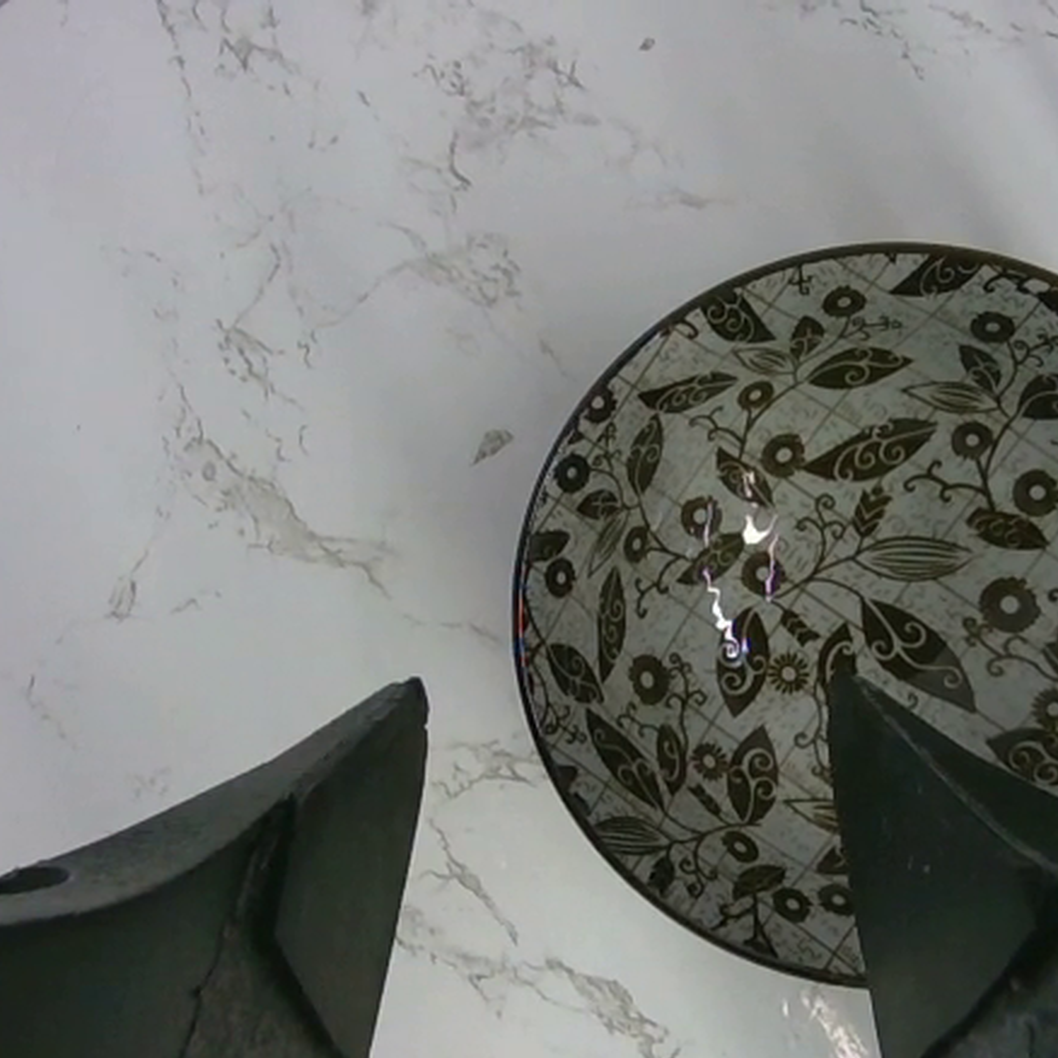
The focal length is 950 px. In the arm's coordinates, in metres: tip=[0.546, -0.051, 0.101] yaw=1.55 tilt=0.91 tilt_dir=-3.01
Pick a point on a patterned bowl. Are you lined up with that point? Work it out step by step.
Patterned bowl: at (914, 464)
Where the gripper would land if it went straight down: (661, 680)
Error right in the picture ≈ 0.049 m
Error up in the picture ≈ 0.043 m
Picture right, in the arm's axes = (cos(yaw), sin(yaw)) = (cos(1.55), sin(1.55)) = (0.021, 1.000)
Picture up, in the arm's axes = (-sin(yaw), cos(yaw)) = (-1.000, 0.021)
Move = error right × picture right + error up × picture up = 0.049 × (0.021, 1.000) + 0.043 × (-1.000, 0.021) = (-0.042, 0.050) m
New position = tip + move = (0.546, -0.051) + (-0.042, 0.050) = (0.504, -0.001) m
Distance to move = √((-0.042)² + 0.050²) = 0.065 m
Lined up (within 0.02 m)? 0.065 ≥ 0.02, so no
